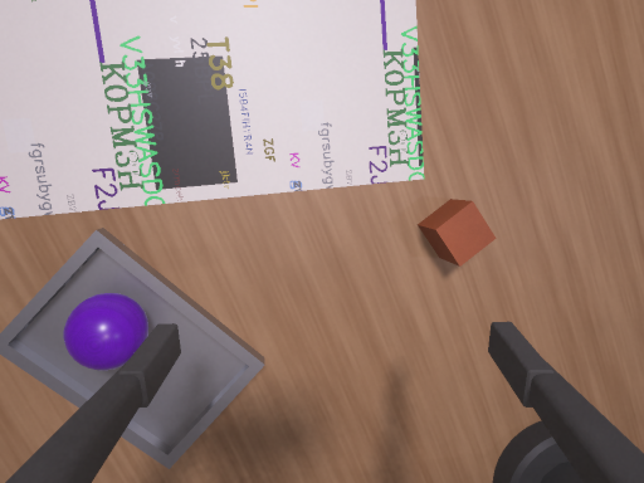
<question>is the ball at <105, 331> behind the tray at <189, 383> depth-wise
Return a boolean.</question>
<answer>false</answer>
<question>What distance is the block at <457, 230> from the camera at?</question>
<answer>approximately 0.243 metres</answer>
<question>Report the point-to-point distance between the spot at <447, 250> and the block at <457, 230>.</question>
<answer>approximately 0.014 metres</answer>
